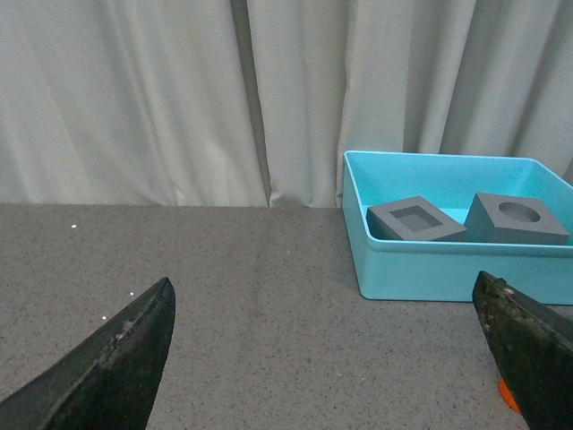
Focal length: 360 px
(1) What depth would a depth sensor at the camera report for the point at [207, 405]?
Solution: 33.6 cm
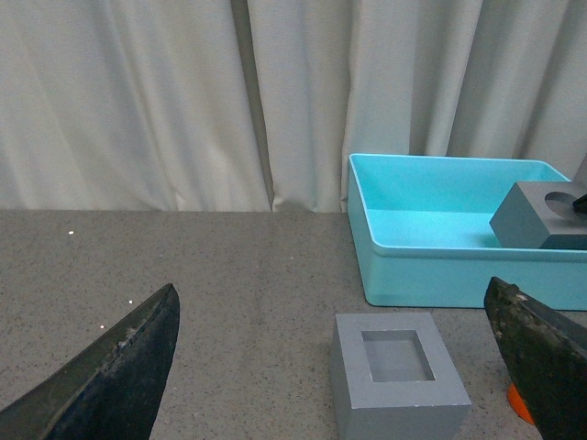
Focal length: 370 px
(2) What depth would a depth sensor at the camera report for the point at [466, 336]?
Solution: 41.7 cm
